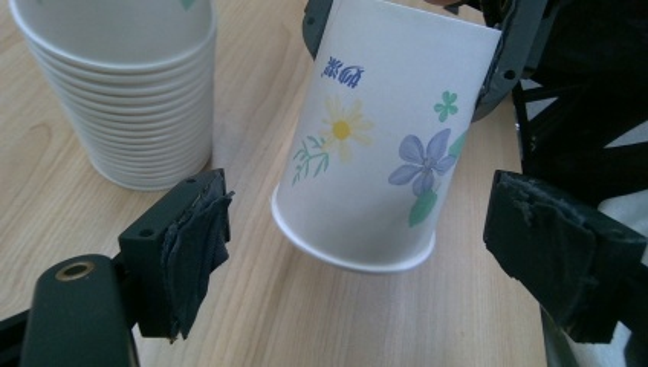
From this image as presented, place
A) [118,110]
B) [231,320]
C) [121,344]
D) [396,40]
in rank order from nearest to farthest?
[121,344] < [396,40] < [118,110] < [231,320]

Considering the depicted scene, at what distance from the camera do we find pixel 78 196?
184 mm

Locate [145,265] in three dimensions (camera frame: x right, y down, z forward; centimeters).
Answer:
(-3.5, 1.6, 6.5)

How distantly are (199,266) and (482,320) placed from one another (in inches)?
8.04

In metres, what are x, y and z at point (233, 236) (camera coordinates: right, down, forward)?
(-0.054, 0.031, 0.198)

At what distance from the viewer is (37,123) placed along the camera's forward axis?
19.8 centimetres

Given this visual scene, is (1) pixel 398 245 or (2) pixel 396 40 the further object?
(1) pixel 398 245

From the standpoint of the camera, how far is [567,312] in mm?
63

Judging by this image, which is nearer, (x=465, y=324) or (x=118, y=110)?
(x=118, y=110)

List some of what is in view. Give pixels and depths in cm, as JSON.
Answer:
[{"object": "cup", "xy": [382, 144], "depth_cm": 9.8}]

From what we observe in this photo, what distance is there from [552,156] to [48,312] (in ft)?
1.44

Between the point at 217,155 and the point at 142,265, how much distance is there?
16.5cm

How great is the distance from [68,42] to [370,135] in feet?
0.36

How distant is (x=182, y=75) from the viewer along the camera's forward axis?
139 mm

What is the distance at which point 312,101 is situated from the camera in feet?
0.35

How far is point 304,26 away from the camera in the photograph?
0.12 m

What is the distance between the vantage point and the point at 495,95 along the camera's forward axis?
103 millimetres

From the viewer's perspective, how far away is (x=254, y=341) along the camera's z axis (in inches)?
6.83
